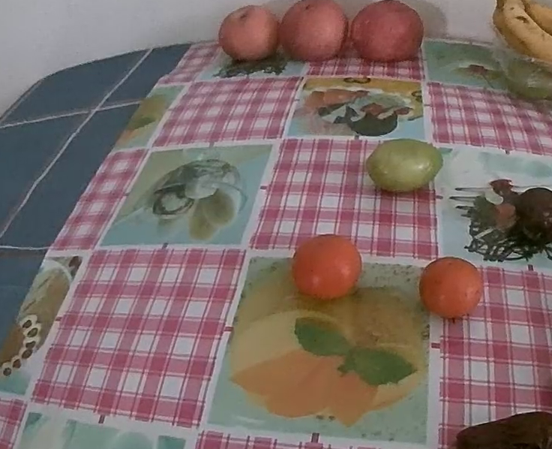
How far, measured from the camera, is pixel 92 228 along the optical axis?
0.357 m

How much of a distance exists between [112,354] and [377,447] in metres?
0.169

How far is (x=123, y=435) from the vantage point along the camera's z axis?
22.6 cm

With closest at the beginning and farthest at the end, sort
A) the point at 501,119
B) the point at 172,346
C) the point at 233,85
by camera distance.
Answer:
the point at 172,346 → the point at 501,119 → the point at 233,85

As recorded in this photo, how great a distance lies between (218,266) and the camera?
303 millimetres

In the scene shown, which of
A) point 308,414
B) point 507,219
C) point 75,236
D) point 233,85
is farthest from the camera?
point 233,85

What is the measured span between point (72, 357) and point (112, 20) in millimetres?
536

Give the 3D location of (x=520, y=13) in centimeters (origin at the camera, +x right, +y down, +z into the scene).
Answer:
(22.3, -22.5, 37.4)

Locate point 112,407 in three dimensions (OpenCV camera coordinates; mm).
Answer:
(-97, 100, 240)

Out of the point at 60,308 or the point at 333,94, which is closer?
the point at 60,308

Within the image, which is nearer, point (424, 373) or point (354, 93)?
point (424, 373)

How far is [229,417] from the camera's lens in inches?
8.87

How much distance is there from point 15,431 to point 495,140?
0.420 metres

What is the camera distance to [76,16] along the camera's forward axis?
614 mm

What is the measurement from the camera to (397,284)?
27.2 centimetres

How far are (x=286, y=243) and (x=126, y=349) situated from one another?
0.124 meters

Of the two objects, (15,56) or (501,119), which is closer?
(501,119)

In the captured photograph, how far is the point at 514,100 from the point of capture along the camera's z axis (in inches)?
16.38

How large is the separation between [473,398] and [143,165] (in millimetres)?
328

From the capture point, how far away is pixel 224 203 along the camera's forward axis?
13.69 inches

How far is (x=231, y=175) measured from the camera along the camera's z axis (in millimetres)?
372

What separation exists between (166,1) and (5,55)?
0.311 meters

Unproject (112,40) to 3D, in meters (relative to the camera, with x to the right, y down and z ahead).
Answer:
(-0.243, -0.294, 0.636)
